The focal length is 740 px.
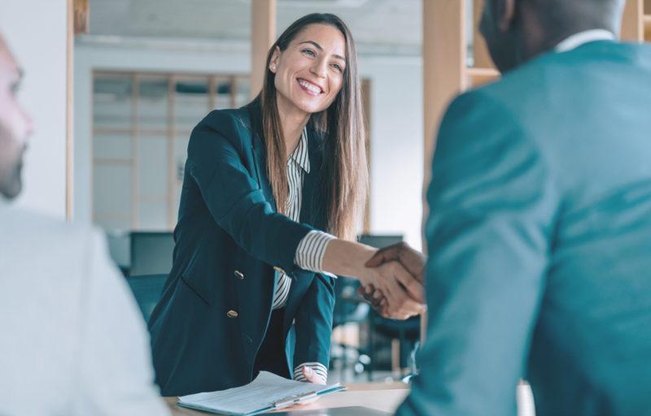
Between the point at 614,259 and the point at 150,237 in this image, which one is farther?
the point at 150,237

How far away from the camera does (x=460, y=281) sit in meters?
0.72

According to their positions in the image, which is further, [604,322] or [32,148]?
[32,148]

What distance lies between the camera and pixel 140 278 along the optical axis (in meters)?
2.08

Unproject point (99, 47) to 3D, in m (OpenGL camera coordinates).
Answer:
(-3.01, 2.14, -9.93)

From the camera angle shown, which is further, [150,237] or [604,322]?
[150,237]

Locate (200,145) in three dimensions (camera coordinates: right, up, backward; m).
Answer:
(-0.29, 0.14, -1.72)

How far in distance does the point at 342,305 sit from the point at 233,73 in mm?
5566

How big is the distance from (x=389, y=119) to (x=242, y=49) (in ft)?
7.83

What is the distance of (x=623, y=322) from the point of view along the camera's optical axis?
73cm

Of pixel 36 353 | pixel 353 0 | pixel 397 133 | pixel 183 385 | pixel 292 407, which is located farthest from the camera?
pixel 397 133

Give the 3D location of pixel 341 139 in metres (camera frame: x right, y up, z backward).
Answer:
(0.04, 0.19, -2.05)

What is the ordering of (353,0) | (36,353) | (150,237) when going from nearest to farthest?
(36,353), (150,237), (353,0)

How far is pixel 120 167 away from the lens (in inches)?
444

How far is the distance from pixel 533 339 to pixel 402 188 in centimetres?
1030

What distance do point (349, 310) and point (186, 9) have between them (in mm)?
4367

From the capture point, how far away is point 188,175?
1827 mm

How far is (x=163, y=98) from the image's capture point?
11.3 m

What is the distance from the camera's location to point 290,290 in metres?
1.89

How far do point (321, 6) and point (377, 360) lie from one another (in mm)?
4107

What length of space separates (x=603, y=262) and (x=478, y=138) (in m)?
0.17

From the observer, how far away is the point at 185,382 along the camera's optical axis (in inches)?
70.4

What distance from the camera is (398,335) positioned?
18.5 feet
